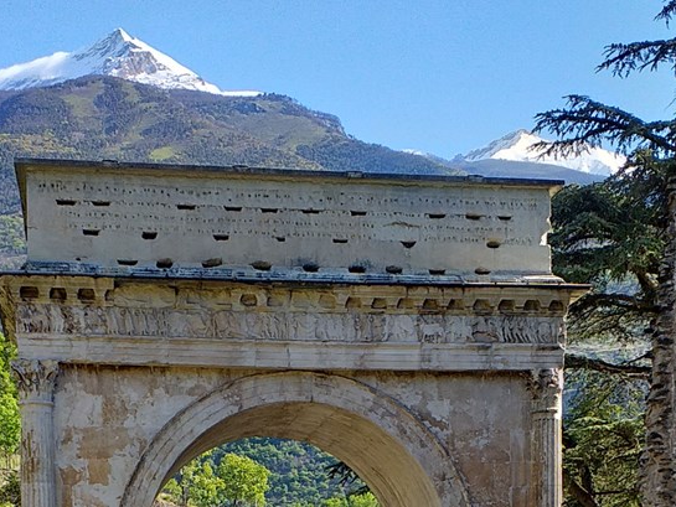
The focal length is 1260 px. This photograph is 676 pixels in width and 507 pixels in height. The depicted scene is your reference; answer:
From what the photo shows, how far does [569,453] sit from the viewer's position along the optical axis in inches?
981

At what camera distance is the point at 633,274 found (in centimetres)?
2556

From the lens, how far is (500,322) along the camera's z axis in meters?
16.4

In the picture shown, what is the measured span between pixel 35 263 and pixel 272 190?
10.4 ft

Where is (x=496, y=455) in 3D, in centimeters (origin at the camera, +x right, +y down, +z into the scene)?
(206, 263, 1639)

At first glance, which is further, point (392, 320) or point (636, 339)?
point (636, 339)

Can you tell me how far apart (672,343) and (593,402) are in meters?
6.24

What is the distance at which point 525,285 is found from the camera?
16260 millimetres

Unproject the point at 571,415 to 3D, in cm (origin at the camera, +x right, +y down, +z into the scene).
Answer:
(495, 345, 2672)

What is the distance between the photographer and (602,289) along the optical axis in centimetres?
2491

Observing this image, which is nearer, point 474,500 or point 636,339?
point 474,500

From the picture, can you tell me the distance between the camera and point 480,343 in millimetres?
16292

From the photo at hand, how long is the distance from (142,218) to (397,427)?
423cm

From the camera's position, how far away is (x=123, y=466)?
1561 centimetres

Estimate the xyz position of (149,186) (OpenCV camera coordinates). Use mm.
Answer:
(-2438, -866, 16303)

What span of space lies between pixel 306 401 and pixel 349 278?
65.2 inches

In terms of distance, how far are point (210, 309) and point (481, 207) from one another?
392cm

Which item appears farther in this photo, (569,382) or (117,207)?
(569,382)

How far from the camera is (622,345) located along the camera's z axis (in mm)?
27204

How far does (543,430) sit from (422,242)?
2.92m

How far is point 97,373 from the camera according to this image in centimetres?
1575
